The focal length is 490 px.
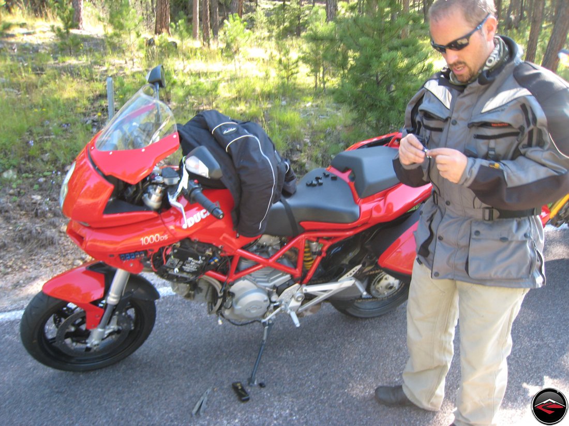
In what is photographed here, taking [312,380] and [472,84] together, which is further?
[312,380]

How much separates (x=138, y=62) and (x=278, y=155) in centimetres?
695

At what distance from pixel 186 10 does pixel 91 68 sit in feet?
42.7

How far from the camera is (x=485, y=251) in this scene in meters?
1.97

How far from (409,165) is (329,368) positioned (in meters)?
1.42

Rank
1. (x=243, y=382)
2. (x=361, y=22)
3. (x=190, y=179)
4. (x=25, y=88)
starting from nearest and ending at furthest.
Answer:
1. (x=190, y=179)
2. (x=243, y=382)
3. (x=361, y=22)
4. (x=25, y=88)

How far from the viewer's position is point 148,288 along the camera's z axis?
266 centimetres

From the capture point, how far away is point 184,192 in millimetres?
2221

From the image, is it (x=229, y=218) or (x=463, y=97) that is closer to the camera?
(x=463, y=97)

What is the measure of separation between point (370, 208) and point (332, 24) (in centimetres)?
367

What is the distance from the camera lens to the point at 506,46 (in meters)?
1.91

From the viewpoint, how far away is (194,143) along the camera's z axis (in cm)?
246

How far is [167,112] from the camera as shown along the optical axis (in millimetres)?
2465

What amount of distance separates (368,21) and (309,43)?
1.85m

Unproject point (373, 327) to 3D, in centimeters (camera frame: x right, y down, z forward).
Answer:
(60, 77, 332)

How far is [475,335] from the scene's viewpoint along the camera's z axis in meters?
2.11

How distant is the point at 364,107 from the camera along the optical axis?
207 inches

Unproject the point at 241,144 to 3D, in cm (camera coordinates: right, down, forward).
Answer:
(-21, -33, 236)

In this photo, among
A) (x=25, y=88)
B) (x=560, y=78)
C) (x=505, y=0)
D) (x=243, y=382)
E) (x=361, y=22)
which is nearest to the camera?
(x=560, y=78)

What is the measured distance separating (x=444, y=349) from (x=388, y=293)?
88cm

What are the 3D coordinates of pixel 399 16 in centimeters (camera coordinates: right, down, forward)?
(117, -201, 504)

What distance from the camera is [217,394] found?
2.72m
